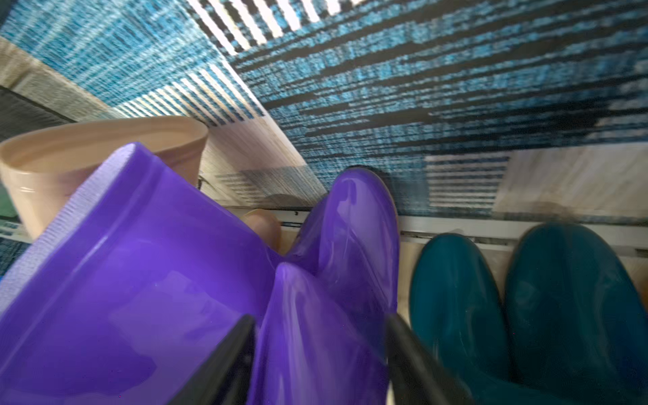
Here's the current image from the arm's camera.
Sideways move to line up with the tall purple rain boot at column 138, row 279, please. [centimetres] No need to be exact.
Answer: Close to 11 cm to the left.
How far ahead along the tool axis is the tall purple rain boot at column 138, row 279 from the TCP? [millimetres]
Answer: Close to 35 mm.
